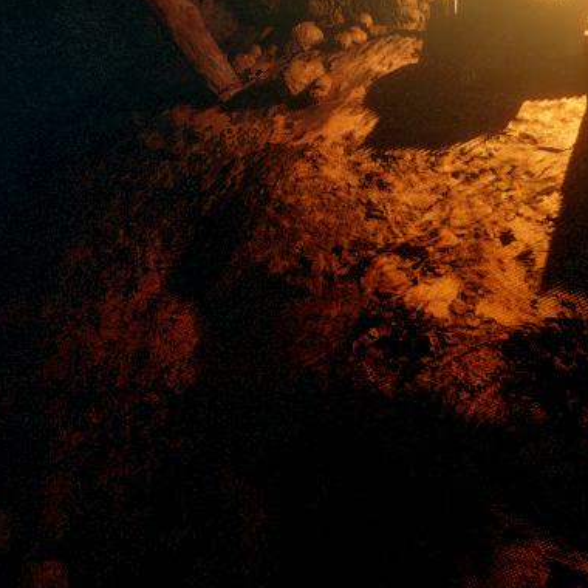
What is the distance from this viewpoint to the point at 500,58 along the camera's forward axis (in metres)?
3.15

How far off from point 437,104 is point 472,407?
2011mm

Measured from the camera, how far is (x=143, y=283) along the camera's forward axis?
382 centimetres

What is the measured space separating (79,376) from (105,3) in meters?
4.44

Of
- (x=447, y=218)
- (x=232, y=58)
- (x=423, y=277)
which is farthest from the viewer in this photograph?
(x=232, y=58)

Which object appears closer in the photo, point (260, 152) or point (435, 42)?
point (435, 42)

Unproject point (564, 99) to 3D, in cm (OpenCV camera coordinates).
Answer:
(161, -116, 271)

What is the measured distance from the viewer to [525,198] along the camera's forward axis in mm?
2390

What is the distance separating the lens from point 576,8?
2648 millimetres

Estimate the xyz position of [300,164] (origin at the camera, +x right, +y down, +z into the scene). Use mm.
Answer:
(59, -912, 3356)

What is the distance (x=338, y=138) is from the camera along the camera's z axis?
3.32m

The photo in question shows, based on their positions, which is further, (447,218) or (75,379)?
(75,379)

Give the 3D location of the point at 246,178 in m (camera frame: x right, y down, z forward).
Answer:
(-0.35, -0.91, 3.79)

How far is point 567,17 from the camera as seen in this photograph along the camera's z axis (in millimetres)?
2706

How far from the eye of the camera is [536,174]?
246cm

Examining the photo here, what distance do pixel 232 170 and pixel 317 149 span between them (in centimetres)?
95

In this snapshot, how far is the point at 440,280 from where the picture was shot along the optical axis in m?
2.40

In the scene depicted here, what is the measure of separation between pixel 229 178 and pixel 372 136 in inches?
51.6

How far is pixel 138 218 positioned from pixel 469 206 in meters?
2.85

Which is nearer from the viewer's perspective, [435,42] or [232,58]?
[435,42]

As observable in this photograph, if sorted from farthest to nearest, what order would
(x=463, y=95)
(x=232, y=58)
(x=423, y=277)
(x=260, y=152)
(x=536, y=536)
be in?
(x=232, y=58)
(x=260, y=152)
(x=463, y=95)
(x=423, y=277)
(x=536, y=536)

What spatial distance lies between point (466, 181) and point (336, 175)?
0.85 m

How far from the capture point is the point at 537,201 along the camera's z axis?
2.35m
